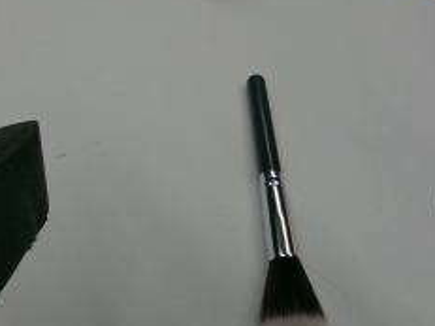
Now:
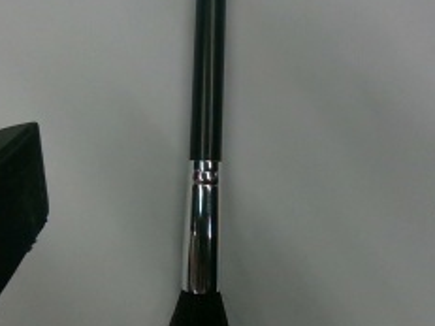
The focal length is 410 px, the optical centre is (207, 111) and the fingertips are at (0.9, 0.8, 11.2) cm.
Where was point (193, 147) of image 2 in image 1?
[260, 166]
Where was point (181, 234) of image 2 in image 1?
[261, 226]
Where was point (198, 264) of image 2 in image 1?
[281, 236]
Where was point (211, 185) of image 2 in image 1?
[279, 187]
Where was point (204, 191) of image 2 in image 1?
[276, 188]
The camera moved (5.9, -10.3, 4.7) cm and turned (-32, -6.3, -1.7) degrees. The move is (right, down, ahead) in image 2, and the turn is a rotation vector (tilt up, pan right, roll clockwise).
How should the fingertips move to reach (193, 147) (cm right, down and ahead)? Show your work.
Match in image 1: (260, 166)
Lens distortion: small
With the camera's turn undone = (260, 166) rotated by (32, 6.3, 1.7) degrees = (317, -74)
Disparity in y = -74 − 147 = -221 px
Pixels from centre = -74 − 111 = -185 px
Depth = (focal length × move down − pixels from centre × move ahead) / disparity = (410 × (-10.3) − (-185) × 4.7) / (-221) = (-4223 − (-869.5)) / (-221) = -3353.5 / (-221) = 15.2 cm
Right of the camera = (x − centre x) × depth / focal length = (193 − 207) × 15.2 / 410 = -0.5 cm
Down from the camera = (y − centre y) × depth / focal length = (147 − 111) × 15.2 / 410 = 1.3 cm
From the fingertips = (right, down, depth) − fingertips = (-0.5, 1.3, 15.2) − (0.9, 0.8, 11.2) = (-1.4, 0.5, 4.0) cm
Between the fingers? no
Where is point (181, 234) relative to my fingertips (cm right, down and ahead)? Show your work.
Match in image 1: (261, 226)
Lens distortion: small
With the camera's turn undone = (261, 226) rotated by (32, 6.3, 1.7) degrees = (309, -7)
Disparity in y = -7 − 234 = -241 px
Pixels from centre = -7 − 111 = -118 px
Depth = (focal length × move down − pixels from centre × move ahead) / disparity = (410 × (-10.3) − (-118) × 4.7) / (-241) = (-4223 − (-554.6)) / (-241) = -3668.4 / (-241) = 15.2 cm
Right of the camera = (x − centre x) × depth / focal length = (181 − 207) × 15.2 / 410 = -1.0 cm
Down from the camera = (y − centre y) × depth / focal length = (234 − 111) × 15.2 / 410 = 4.6 cm
From the fingertips = (right, down, depth) − fingertips = (-1.0, 4.6, 15.2) − (0.9, 0.8, 11.2) = (-1.9, 3.8, 4.0) cm
Between the fingers? no
